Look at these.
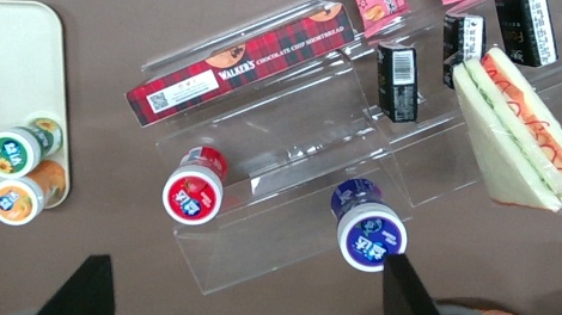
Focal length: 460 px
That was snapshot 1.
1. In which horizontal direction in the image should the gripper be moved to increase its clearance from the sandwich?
Left
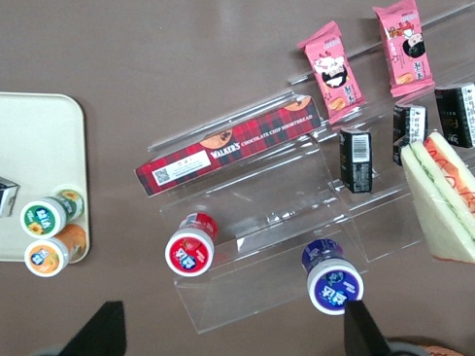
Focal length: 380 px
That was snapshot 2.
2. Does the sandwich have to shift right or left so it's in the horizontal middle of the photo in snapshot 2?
Left
